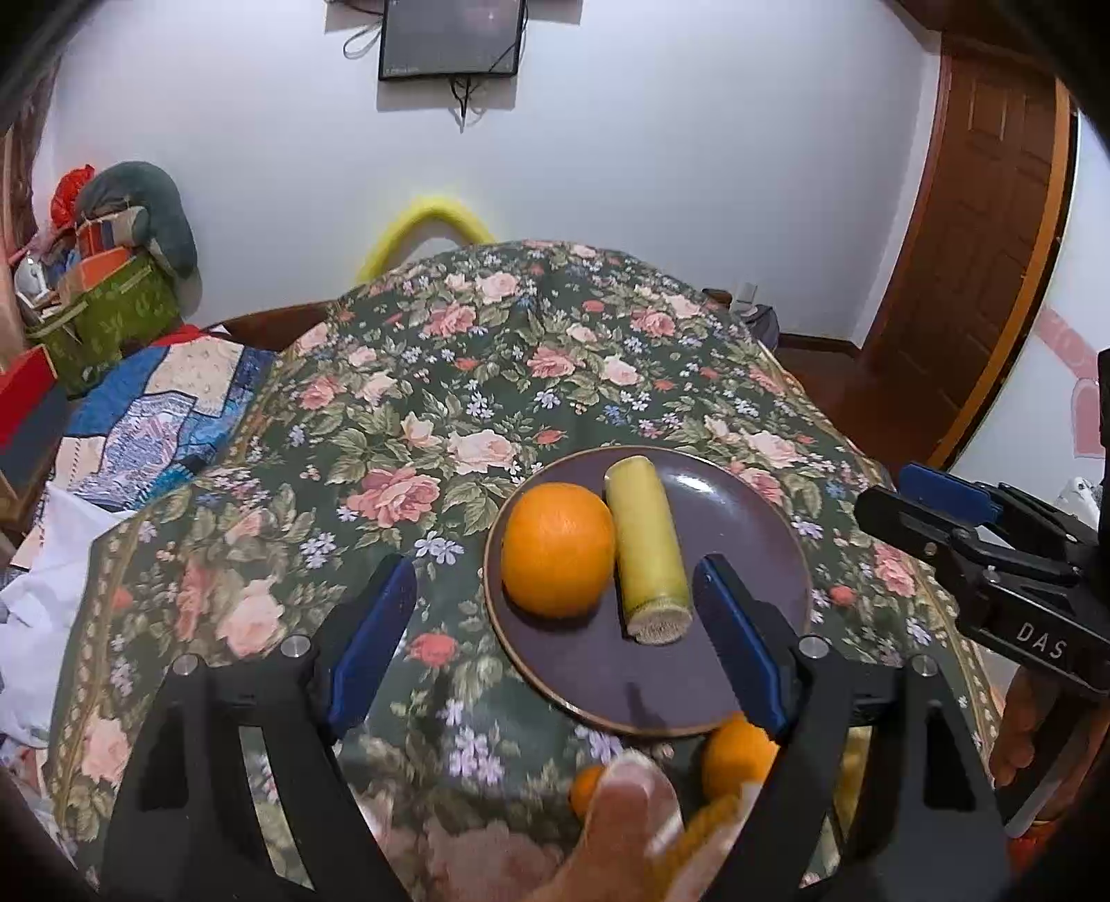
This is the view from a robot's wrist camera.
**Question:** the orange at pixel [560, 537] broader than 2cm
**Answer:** Yep

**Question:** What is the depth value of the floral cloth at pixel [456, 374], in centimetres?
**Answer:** That's 38.7cm.

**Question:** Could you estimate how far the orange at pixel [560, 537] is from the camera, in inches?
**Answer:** Its depth is about 7.5in.

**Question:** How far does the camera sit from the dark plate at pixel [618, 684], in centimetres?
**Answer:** 18.6cm, roughly.

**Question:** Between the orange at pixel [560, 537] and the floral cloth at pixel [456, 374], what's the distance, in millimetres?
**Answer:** Straight line: 242mm.

